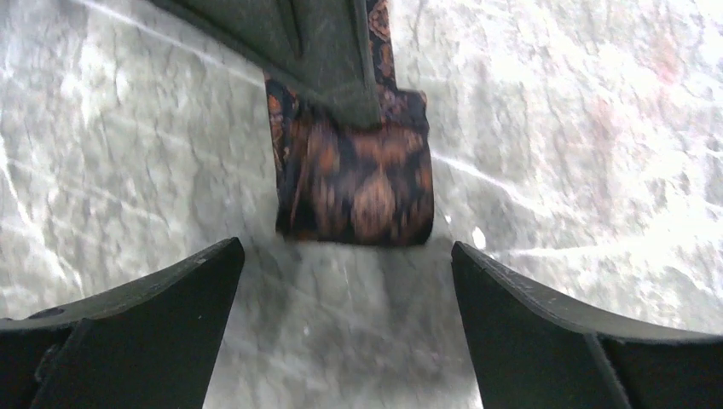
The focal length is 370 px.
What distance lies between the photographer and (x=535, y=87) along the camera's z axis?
166 mm

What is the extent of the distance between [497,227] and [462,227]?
1.5 centimetres

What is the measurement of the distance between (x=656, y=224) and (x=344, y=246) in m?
0.136

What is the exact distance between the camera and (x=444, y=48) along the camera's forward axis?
16.8cm

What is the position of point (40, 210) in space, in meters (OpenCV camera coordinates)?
(-0.138, 0.002, 0.157)

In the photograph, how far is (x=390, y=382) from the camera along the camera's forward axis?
0.148m

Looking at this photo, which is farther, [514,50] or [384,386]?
[514,50]

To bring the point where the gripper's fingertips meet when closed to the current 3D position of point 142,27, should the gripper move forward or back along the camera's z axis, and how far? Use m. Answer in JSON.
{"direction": "forward", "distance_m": 0.020}

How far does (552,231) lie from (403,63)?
3.90 inches

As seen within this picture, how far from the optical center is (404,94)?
16.2 cm

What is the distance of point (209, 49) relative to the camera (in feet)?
0.549

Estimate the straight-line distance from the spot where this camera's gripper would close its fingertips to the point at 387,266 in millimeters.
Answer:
20

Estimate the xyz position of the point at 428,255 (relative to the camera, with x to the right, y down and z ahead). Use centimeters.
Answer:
(2.9, 2.0, 15.5)

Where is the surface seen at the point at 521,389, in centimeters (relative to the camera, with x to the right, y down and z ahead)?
(3.8, 4.3, 8.6)

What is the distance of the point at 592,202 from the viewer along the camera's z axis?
0.159 meters

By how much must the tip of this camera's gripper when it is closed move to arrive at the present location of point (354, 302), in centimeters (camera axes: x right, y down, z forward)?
(0.3, 2.2, 0.3)

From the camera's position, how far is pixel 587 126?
0.164 meters

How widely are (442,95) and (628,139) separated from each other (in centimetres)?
8.6

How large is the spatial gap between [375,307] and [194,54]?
139mm

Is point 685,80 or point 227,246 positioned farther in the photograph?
point 685,80

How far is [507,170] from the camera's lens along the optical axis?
161 mm

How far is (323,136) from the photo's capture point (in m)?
0.148

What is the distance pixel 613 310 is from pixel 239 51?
0.577 ft

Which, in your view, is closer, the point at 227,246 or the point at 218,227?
the point at 227,246

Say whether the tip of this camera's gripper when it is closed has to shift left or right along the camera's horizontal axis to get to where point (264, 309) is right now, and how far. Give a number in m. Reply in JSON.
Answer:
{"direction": "left", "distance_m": 0.034}
